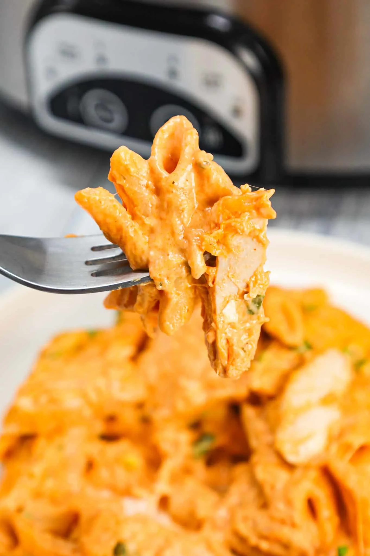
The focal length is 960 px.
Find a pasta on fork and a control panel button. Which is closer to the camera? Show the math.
Pasta on fork: pixel (189, 243), depth ≈ 27.0 cm
Control panel button: pixel (169, 114), depth ≈ 43.3 cm
Compare the depths: 27.0 < 43.3
Closer: pasta on fork
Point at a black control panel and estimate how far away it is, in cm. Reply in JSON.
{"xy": [143, 121], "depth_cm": 43.7}
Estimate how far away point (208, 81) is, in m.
0.41
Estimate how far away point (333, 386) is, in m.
0.32
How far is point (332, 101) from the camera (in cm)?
40.9
